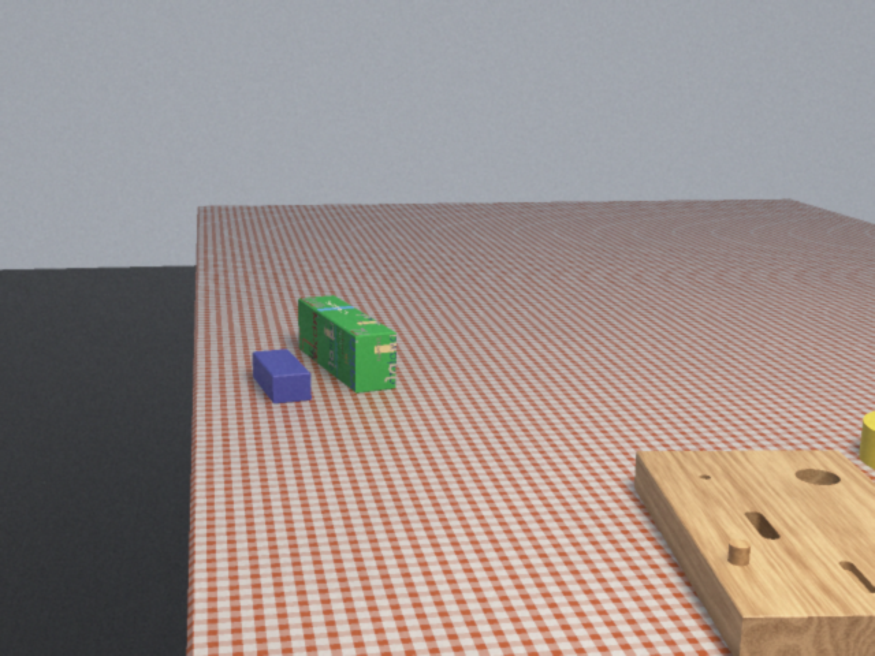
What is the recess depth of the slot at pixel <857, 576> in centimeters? about 0.3cm
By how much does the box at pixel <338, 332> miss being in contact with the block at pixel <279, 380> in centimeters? about 2.3cm
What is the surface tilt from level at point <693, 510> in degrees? about 0 degrees
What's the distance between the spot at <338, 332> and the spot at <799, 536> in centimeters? about 31.7cm
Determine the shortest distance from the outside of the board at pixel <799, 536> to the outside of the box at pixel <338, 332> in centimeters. about 18.4cm
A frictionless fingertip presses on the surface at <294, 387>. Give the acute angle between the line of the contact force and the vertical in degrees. about 90 degrees
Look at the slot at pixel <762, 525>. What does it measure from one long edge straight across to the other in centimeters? about 0.7cm
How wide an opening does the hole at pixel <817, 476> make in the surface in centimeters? about 1.9cm
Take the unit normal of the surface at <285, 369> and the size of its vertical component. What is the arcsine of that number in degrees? about 88 degrees
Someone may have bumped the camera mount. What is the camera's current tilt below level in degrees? about 14 degrees
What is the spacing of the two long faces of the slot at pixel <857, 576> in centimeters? about 0.5cm
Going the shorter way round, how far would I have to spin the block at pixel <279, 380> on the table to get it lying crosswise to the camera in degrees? about 69 degrees
